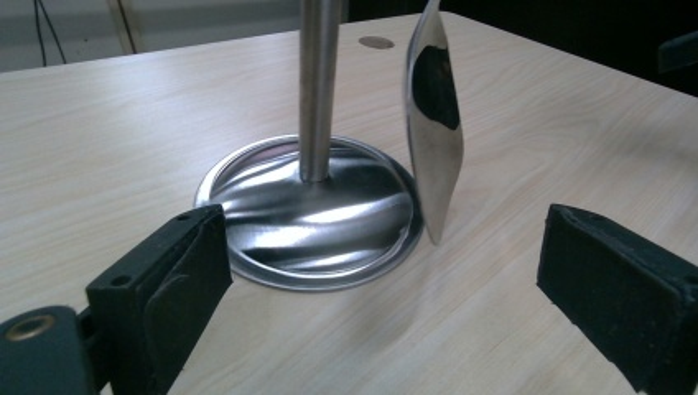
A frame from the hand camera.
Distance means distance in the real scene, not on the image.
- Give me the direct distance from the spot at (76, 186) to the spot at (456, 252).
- 241 mm.
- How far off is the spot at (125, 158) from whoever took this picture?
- 250 mm.
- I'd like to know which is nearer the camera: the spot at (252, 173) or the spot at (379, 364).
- The spot at (379, 364).
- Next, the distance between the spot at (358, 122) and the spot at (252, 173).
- 120 mm.
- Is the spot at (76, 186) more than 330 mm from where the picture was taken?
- No.
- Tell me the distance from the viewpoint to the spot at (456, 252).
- 211 mm.
